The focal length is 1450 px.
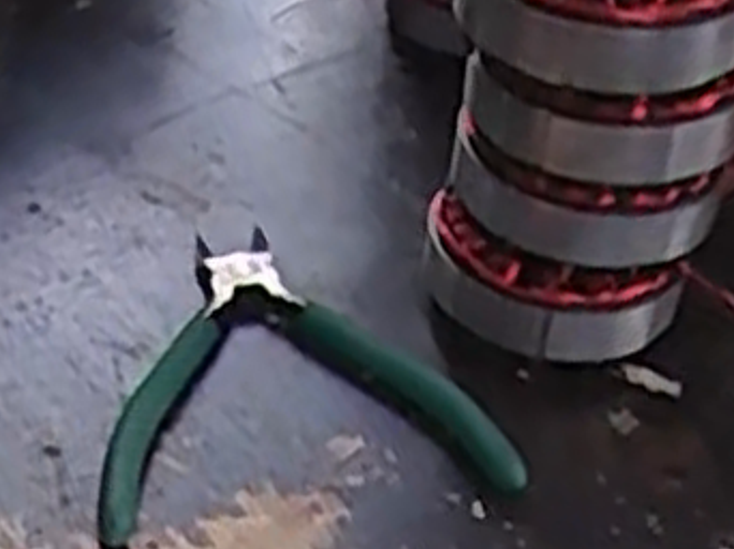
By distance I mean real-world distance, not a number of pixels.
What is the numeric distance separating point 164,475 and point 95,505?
0.025 m

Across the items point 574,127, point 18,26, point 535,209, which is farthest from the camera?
point 18,26

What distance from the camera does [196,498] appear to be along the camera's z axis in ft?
1.469

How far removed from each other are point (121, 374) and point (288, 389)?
0.057m

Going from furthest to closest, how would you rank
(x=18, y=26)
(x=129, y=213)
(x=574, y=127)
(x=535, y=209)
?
(x=18, y=26)
(x=129, y=213)
(x=535, y=209)
(x=574, y=127)

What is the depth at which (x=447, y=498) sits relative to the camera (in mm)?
457

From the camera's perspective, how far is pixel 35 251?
532 millimetres

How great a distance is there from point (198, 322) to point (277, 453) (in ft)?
0.195

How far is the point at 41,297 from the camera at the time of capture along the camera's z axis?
0.513m

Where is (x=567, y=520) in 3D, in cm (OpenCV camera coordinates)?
(6.0, 7.4, 45.3)

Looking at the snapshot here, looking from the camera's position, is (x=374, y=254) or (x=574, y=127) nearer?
(x=574, y=127)

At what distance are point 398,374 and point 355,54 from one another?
217 millimetres

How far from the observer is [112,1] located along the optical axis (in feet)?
2.256

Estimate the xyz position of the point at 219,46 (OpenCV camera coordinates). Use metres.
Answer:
(-0.067, -0.105, 0.658)

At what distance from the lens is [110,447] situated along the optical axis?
454 millimetres

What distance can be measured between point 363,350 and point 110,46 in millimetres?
229

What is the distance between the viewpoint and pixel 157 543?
0.432 metres

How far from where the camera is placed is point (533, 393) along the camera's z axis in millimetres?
497

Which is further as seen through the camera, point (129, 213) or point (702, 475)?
point (129, 213)

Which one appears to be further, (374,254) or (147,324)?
(374,254)

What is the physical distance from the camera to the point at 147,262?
1.765ft

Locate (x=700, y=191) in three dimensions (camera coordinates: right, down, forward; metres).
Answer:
(0.105, -0.027, 0.475)

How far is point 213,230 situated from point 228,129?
7.5cm
